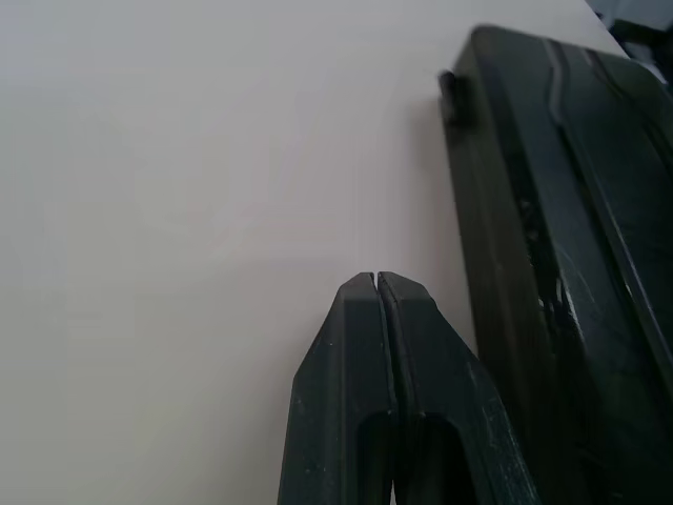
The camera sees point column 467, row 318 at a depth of 11.8 cm.
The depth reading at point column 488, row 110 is 12.8 cm.
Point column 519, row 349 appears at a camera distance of 9.6 cm.
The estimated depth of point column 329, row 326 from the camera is 7.1 cm.
